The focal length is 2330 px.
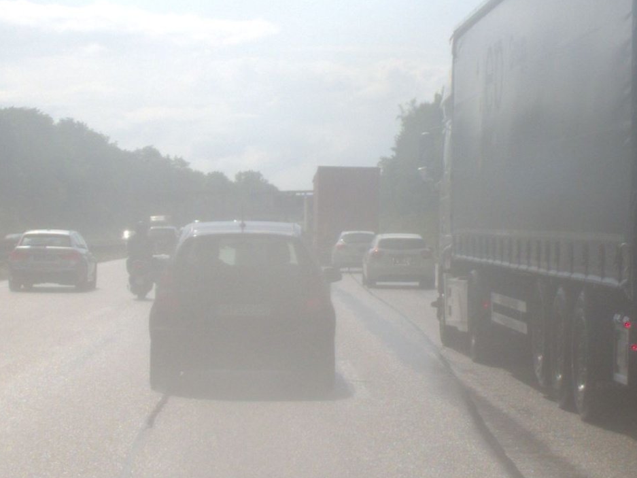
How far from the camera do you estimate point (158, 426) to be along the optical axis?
17.5 meters

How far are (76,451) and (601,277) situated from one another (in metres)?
4.56

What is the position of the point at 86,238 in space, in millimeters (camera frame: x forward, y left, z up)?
(54550, 5442, 14)

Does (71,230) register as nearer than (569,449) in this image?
No

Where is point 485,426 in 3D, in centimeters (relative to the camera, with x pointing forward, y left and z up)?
(1793, -129, -143)

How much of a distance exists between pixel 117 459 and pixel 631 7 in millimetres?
4831

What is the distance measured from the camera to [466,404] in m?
20.1

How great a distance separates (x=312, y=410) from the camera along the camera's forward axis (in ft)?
63.1

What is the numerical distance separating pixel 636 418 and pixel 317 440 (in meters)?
2.46

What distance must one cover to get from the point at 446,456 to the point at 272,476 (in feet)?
5.04

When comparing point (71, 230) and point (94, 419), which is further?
point (71, 230)

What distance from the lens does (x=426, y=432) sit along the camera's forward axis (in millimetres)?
17092

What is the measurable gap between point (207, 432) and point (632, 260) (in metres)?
3.32

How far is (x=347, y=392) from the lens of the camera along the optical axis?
69.4 feet

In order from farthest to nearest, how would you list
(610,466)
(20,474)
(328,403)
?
(328,403) → (610,466) → (20,474)

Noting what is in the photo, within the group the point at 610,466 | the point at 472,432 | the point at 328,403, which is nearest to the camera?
the point at 610,466

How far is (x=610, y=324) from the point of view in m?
18.1

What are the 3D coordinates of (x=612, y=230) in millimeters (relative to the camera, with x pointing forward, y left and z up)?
(17410, -2188, 66)

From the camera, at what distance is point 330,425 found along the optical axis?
58.4 ft

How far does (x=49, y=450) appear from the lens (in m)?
15.6

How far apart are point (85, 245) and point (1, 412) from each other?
35932 millimetres

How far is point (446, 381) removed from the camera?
22827 mm

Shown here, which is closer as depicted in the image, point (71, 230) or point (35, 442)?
point (35, 442)
